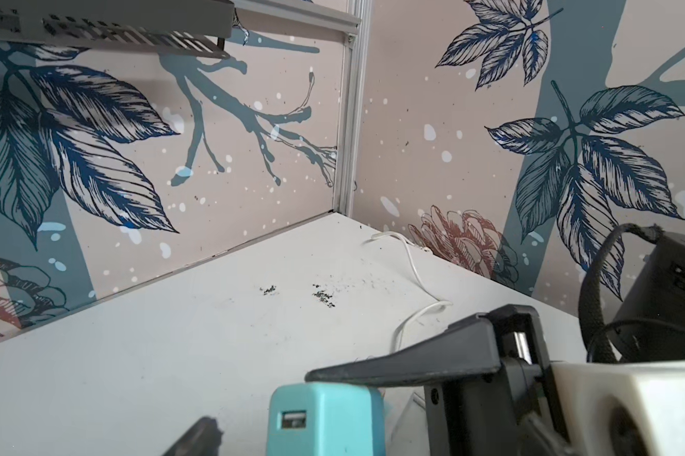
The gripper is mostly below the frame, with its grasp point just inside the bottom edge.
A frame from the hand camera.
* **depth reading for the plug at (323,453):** 11.5 centimeters.
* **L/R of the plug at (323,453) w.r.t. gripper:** Left.
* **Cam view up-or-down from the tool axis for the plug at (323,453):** Down.
